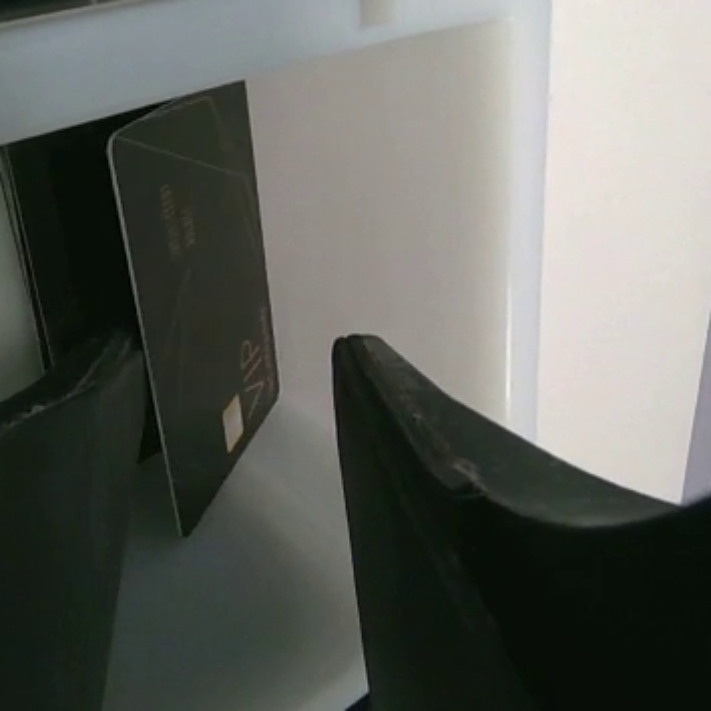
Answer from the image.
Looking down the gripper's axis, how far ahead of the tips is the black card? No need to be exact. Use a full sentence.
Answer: Moving straight along its axis, the tool tip reaches the level of the black card after 33 mm.
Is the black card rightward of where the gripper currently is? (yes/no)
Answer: No
